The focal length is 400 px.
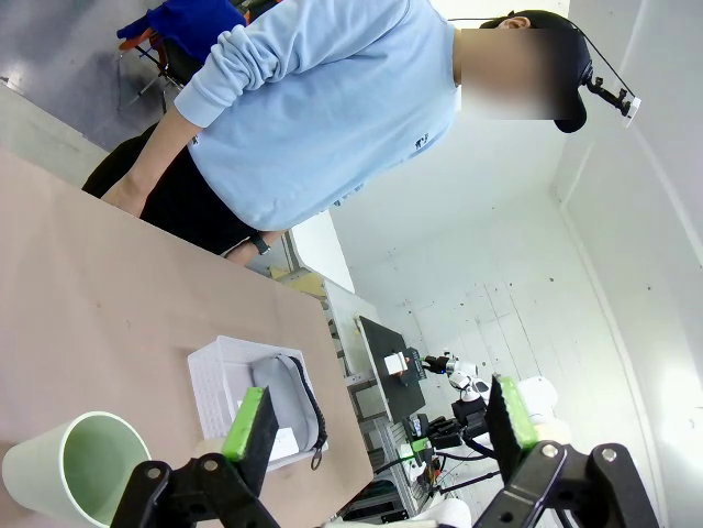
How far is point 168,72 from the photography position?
189.0cm

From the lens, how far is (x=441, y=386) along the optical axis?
295.7 cm

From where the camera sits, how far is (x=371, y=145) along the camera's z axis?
0.720m

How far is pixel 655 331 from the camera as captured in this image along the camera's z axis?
2206 mm

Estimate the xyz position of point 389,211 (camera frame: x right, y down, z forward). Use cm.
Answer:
(29.2, -45.3, 305.8)

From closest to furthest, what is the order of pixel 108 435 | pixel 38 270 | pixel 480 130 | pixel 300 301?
pixel 108 435, pixel 38 270, pixel 300 301, pixel 480 130

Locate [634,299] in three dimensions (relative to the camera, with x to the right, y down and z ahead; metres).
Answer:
(2.078, 0.217, 2.406)

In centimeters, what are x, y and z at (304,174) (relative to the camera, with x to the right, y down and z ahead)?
(-8.7, -17.9, 72.4)

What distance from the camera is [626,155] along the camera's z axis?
2089 mm

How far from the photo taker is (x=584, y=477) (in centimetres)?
8.5

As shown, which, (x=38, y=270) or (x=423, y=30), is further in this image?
(x=423, y=30)

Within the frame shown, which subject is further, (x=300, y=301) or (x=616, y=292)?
(x=616, y=292)

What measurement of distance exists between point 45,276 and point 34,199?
0.104m

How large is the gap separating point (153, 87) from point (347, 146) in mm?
2233

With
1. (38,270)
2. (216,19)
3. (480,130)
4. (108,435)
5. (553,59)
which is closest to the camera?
(108,435)

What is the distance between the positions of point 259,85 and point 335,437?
80.8cm

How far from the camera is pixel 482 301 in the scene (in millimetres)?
3117

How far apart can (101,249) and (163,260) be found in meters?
0.134

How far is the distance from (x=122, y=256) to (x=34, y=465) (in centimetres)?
37.5

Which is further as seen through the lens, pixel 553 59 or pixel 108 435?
pixel 553 59

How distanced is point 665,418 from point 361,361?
2.344 metres

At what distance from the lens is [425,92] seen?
65.2cm

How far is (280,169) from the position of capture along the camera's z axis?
0.703 meters
